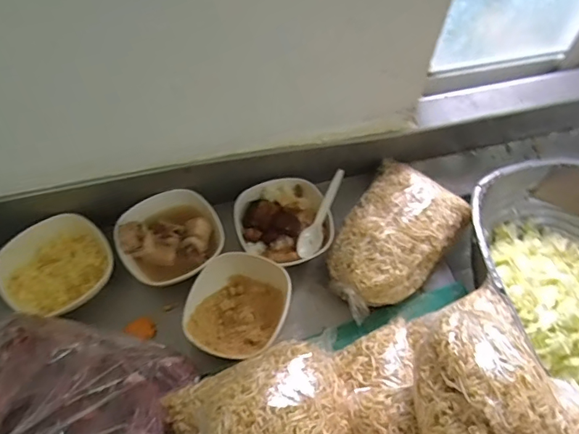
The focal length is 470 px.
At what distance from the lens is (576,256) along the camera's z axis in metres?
0.768

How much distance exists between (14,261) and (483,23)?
755mm

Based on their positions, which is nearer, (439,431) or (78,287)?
(439,431)

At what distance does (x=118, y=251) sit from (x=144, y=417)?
0.222 meters

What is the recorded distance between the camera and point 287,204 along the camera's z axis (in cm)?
70.4

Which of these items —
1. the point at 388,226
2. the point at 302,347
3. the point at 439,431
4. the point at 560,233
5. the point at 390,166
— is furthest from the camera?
the point at 560,233

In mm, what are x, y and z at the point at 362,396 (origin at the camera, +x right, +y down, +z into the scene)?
(76, 185, 478)

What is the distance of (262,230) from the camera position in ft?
2.203

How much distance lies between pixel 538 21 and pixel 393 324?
0.555m

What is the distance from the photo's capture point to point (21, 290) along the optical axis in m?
0.634

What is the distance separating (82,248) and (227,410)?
35.5cm

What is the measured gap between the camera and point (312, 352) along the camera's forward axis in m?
0.500

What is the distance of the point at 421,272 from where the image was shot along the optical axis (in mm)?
645

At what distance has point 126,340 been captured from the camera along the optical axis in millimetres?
597

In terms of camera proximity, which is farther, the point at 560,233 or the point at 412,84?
the point at 560,233

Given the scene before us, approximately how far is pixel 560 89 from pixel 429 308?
431mm

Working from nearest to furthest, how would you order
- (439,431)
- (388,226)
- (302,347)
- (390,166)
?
(439,431) → (302,347) → (388,226) → (390,166)

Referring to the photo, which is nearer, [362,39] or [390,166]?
[362,39]

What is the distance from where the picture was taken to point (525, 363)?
1.327 ft

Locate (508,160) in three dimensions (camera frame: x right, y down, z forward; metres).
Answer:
(0.387, -0.100, 0.800)

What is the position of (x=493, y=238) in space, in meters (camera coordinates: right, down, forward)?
(0.340, 0.037, 0.756)

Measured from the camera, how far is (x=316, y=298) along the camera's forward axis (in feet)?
2.243

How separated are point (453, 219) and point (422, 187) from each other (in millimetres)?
65
